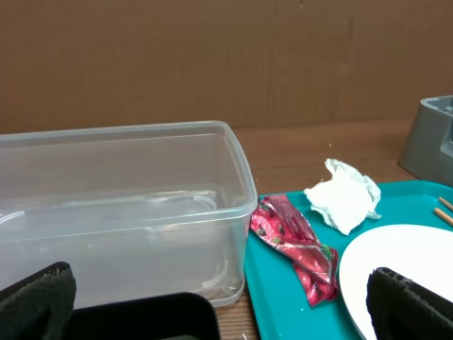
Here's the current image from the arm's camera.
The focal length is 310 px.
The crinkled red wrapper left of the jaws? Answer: no
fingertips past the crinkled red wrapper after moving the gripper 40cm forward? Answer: yes
